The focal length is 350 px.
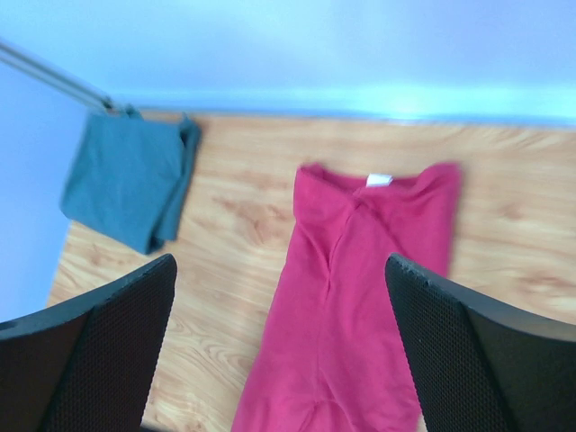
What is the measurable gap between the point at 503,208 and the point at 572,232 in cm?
5.7

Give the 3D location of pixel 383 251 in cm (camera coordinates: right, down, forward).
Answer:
(10.5, 3.9, 36.8)

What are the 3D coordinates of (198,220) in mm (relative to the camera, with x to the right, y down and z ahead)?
(-127, 8, 517)

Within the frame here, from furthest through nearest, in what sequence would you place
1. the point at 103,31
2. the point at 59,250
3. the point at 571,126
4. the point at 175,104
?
the point at 59,250 → the point at 175,104 → the point at 103,31 → the point at 571,126

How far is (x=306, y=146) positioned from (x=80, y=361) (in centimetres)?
40.2

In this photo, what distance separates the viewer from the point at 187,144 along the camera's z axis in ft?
1.735

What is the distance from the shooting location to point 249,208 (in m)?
0.478

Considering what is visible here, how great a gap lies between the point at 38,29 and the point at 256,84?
1.030 feet

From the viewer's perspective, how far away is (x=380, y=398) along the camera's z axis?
35.1cm

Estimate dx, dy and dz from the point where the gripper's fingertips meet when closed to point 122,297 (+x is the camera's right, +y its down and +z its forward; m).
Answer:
(-0.045, 0.003, -0.050)

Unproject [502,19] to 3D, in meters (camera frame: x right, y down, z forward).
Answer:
(0.159, -0.142, 0.250)

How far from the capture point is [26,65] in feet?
1.943

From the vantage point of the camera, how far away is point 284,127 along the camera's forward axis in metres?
0.477

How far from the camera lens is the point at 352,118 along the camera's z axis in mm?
432

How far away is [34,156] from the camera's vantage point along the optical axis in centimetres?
63.2

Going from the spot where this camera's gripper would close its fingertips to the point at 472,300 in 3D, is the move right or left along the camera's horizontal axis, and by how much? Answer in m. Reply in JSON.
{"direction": "right", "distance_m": 0.051}

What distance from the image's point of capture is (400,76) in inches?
14.00

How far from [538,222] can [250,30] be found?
33.0 cm

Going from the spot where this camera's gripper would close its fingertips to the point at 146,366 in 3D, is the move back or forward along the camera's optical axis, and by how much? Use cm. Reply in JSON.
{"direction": "back", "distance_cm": 3.3}

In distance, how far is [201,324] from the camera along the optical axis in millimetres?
477

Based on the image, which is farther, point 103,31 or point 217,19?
point 103,31

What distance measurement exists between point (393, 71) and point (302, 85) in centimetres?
12.3

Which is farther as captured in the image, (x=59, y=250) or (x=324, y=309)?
(x=59, y=250)

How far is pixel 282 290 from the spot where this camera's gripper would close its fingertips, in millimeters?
277

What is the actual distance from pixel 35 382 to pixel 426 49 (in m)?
0.344

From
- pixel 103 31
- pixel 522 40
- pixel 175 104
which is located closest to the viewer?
pixel 522 40

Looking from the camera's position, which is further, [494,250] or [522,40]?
[494,250]
